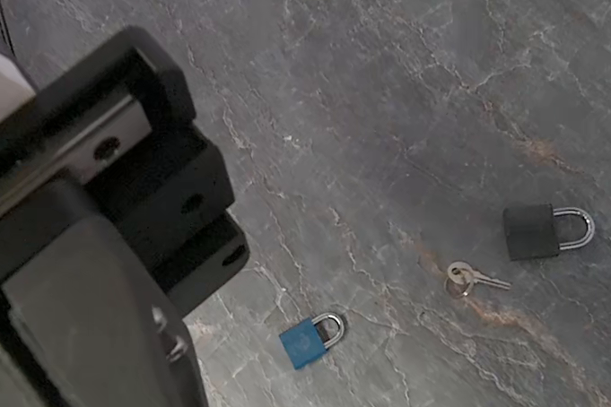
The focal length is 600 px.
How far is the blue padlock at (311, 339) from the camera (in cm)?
40.9
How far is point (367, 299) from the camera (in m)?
0.411
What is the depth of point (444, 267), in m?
0.404
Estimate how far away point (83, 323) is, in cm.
10.3
